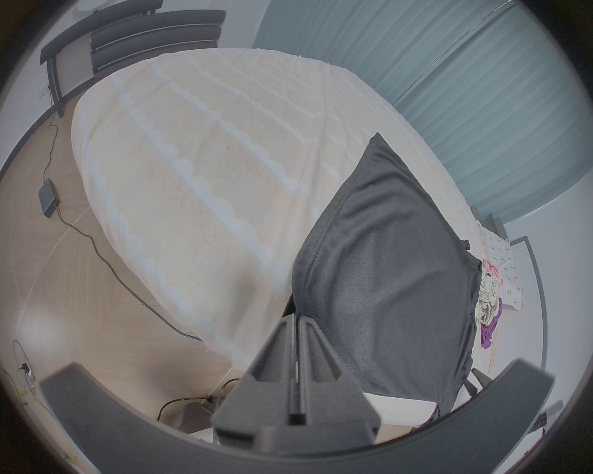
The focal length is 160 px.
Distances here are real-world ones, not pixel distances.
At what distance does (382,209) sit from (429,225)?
7.07 inches

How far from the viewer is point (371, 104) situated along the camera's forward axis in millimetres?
508

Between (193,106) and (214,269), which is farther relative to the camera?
(193,106)

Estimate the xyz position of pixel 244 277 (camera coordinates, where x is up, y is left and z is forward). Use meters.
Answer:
(-0.032, 0.040, 0.120)

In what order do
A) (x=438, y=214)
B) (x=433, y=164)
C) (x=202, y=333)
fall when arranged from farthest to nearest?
(x=433, y=164)
(x=438, y=214)
(x=202, y=333)

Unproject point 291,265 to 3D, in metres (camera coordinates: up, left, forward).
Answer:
(-0.025, 0.004, 0.138)

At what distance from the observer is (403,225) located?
23.2cm

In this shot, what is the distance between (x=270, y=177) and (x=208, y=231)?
8.2cm

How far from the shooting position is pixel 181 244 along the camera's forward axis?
108mm

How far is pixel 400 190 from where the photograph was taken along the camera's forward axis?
0.269 m

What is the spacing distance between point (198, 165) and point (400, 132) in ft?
2.448

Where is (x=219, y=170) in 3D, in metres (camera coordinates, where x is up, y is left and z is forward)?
(0.064, 0.074, 0.138)

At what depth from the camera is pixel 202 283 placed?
0.350 ft

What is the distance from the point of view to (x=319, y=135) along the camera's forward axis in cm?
22.4

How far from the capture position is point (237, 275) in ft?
0.387

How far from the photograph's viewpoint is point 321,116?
0.250m

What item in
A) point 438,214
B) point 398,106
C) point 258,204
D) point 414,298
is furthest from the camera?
point 398,106

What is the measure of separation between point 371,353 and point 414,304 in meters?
0.107

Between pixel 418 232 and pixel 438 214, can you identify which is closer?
pixel 418 232

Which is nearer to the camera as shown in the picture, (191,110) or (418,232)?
(191,110)

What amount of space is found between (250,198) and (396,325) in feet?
0.703

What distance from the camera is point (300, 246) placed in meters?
0.147

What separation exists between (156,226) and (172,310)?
0.068 metres
